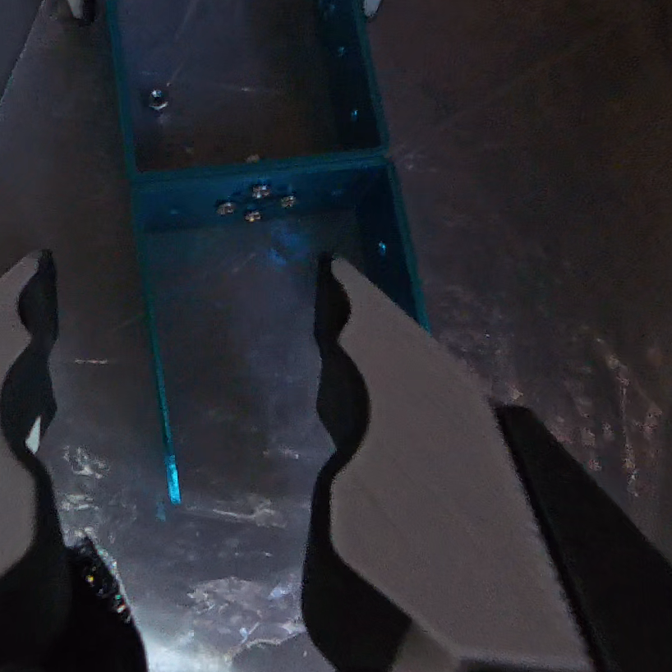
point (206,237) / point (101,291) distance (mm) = 28
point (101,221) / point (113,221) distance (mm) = 3
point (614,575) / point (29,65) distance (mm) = 160
